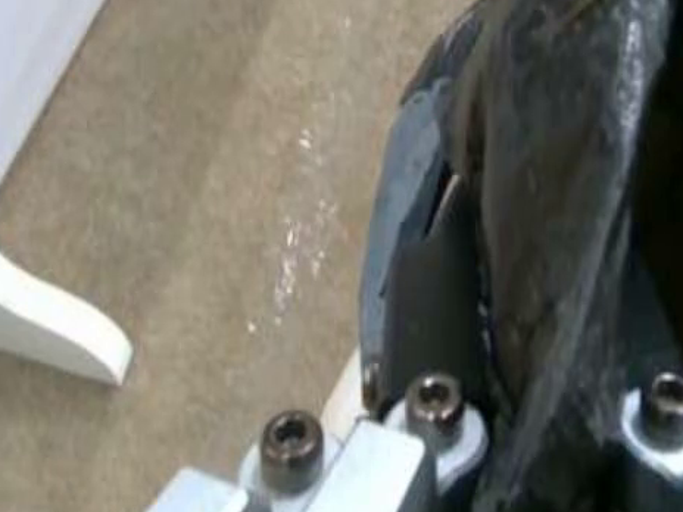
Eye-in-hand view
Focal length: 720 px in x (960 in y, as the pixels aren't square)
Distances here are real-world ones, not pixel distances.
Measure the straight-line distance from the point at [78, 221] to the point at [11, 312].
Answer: Around 4.3 in
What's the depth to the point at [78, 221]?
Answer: Around 24.5 in
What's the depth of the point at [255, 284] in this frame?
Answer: Around 24.4 in
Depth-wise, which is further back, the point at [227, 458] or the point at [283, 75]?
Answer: The point at [283, 75]
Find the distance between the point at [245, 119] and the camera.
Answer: Around 27.1 in
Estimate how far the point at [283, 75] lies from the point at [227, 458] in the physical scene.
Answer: Around 11.6 in
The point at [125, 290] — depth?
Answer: Around 23.7 in
